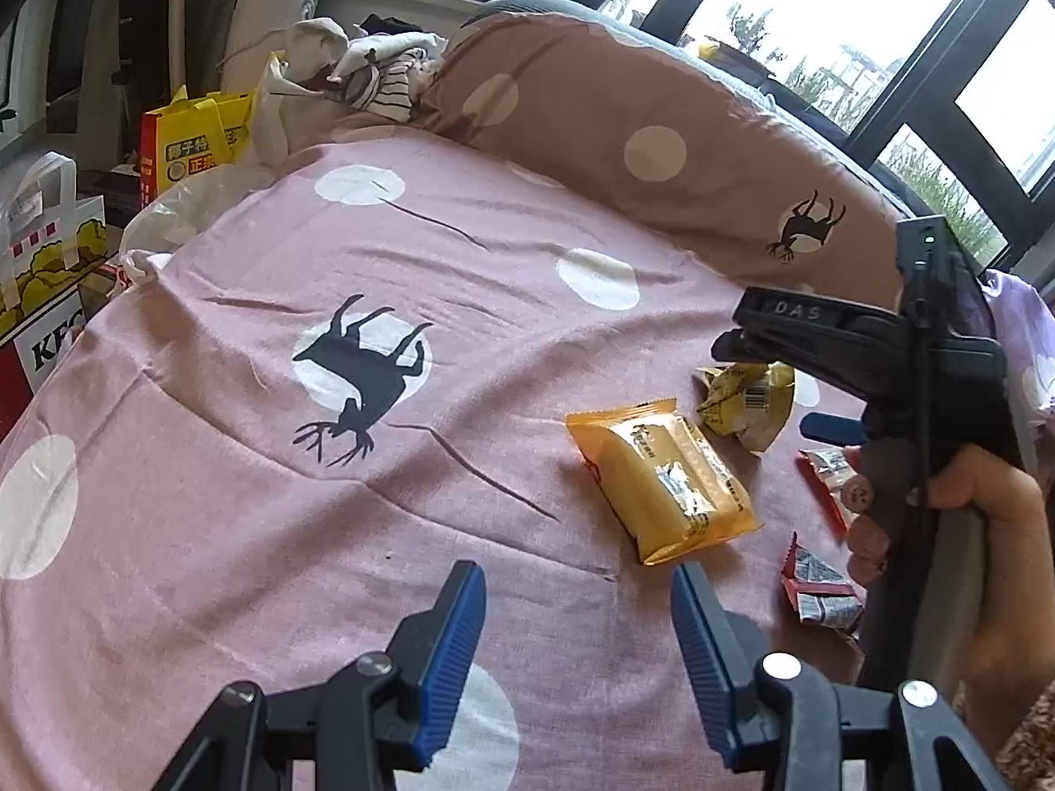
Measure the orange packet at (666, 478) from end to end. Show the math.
Real span ≈ 8.0 cm
Edges: (626, 407), (704, 545)
Apparent span = √((704 − 626)² + (545 − 407)²) = 159 px
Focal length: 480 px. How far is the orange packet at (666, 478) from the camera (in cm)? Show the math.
Distance = focal length × real span ÷ apparent span = 480 × 8.0 ÷ 159 = 24.2 cm
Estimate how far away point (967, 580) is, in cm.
11.7
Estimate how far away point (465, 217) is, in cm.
31.6
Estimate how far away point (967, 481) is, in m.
0.12
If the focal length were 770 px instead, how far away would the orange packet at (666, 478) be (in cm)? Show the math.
Distance = focal length × real span ÷ apparent span = 770 × 8.0 ÷ 159 = 38.7 cm
